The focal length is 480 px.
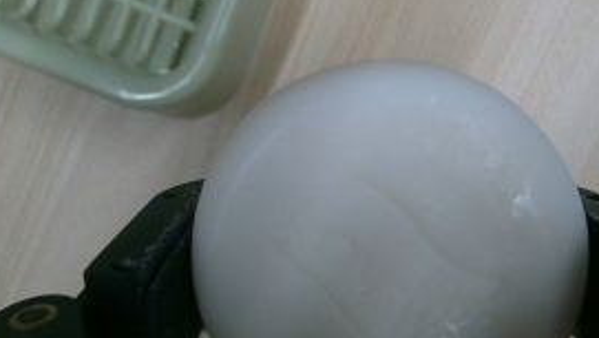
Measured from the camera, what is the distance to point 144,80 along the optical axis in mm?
130

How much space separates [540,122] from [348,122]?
112 mm

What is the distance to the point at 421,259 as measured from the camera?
70mm

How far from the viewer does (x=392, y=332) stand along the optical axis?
7.1cm

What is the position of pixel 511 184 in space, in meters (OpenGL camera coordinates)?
(0.031, -0.002, -0.069)

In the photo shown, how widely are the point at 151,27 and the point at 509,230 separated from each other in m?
0.115

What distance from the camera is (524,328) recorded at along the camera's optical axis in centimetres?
7.1

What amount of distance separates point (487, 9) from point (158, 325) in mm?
137

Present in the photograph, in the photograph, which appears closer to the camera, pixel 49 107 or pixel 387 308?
pixel 387 308

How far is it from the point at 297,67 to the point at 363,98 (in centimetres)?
9.0

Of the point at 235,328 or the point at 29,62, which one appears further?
the point at 29,62

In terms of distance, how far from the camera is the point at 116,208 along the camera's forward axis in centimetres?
16.6

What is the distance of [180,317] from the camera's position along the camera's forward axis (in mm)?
78

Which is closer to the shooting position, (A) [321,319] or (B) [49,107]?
(A) [321,319]

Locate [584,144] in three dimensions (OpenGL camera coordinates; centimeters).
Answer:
(9.6, 0.8, -15.4)

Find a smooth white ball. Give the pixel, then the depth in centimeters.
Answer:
[385,257], 7.0 centimeters

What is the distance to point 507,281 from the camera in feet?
0.228

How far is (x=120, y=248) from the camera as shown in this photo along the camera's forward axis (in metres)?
0.073

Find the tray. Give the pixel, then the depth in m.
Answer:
(102, 5), 0.144 m
